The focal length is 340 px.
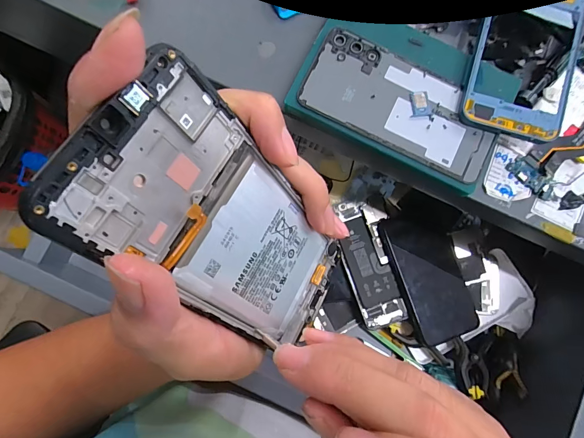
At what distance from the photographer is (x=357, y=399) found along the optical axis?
12.0cm

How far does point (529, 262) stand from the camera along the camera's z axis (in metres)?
0.45

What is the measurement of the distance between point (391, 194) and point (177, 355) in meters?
0.35

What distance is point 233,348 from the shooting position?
153 mm

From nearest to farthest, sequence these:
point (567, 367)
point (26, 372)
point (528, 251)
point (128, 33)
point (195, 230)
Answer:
1. point (128, 33)
2. point (195, 230)
3. point (26, 372)
4. point (567, 367)
5. point (528, 251)

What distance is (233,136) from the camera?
139 mm

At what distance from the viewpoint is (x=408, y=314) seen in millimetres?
401

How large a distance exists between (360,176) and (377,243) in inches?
3.40

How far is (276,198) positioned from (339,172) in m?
0.27

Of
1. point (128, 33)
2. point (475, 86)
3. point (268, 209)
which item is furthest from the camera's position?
point (475, 86)

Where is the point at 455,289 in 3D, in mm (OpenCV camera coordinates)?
(196, 85, 404)

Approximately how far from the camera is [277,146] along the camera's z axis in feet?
0.47

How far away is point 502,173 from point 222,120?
0.835ft

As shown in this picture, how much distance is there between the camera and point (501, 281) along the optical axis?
1.361ft

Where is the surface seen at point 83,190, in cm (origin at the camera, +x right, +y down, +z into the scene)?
(-6.3, -0.8, 10.1)

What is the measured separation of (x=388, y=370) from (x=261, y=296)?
0.07 meters

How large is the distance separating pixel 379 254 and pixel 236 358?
0.954 ft

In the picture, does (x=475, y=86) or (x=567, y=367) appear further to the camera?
(x=567, y=367)

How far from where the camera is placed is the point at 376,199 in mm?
416

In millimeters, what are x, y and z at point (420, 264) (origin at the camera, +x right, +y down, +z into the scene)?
(153, 53, 399)

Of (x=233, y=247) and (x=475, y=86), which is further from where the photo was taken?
(x=475, y=86)

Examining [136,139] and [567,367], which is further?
[567,367]

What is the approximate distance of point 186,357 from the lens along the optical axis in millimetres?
132
